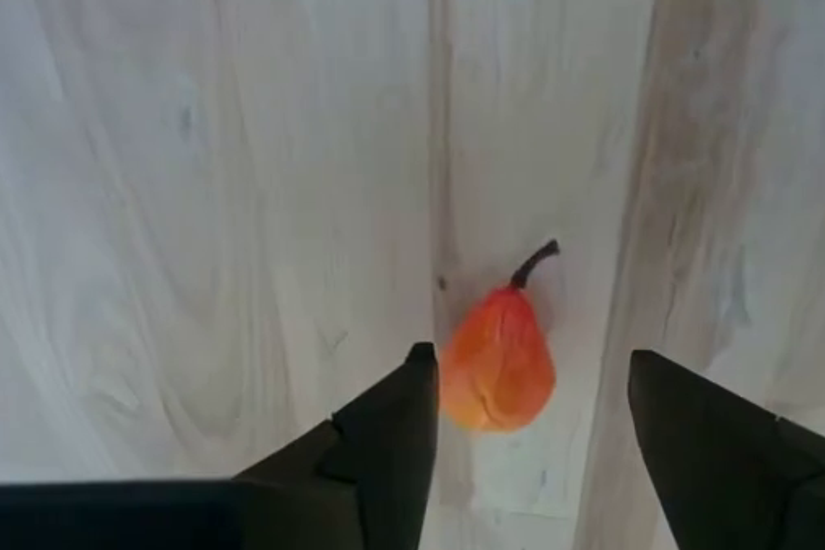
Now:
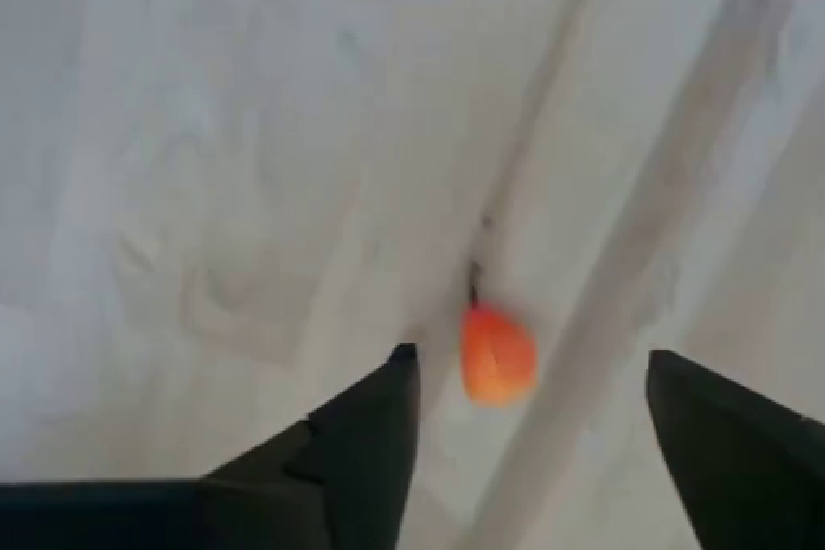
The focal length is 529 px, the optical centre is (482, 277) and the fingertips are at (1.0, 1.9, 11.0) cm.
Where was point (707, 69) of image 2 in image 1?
out of view
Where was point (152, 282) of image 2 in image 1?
[146, 429]
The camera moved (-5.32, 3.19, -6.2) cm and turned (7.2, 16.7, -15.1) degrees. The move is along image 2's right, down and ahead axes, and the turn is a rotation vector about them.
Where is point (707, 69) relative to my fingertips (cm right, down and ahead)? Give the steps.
Same point in image 1: out of view, so can't triangulate
Depth by eye ≈ 17.8 cm
Right of the camera = (x − centre x) × depth ÷ focal length = (707 − 482) × 17.8 ÷ 529 = 7.6 cm
Down from the camera = (y − centre y) × depth ÷ focal length = (69 − 277) × 17.8 ÷ 529 = -7.0 cm
Offset = (right, down, depth) − fingertips = (7.6, -7.0, 17.8) − (1.0, 1.9, 11.0) = (6.6, -8.9, 6.8) cm
Is that point where the fingertips would close? no
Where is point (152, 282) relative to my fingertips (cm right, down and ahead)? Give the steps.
Same point in image 1: (146, 429)
Lens distortion: small
Without the rotation = (146, 429) rotated by (-7.2, -16.7, 15.1) degrees = (-205, 410)
Shift in x = -205 − 152 = -357 px
Pixels from centre = -205 − 482 = -687 px
Depth = (focal length × move right − pixels from centre × move ahead) ÷ shift = (529 × (-5.32) − (-687) × (-6.2)) ÷ (-357) = (-2814.28 − 4259.4) ÷ (-357) = -7073.68 ÷ (-357) = 19.8 cm
Right of the camera = (x − centre x) × depth ÷ focal length = (152 − 482) × 19.8 ÷ 529 = -12.4 cm
Down from the camera = (y − centre y) × depth ÷ focal length = (282 − 277) × 19.8 ÷ 529 = 0.2 cm
Offset = (right, down, depth) − fingertips = (-12.4, 0.2, 19.8) − (1.0, 1.9, 11.0) = (-13.4, -1.7, 8.8) cm
Is that point where the fingertips would close? no
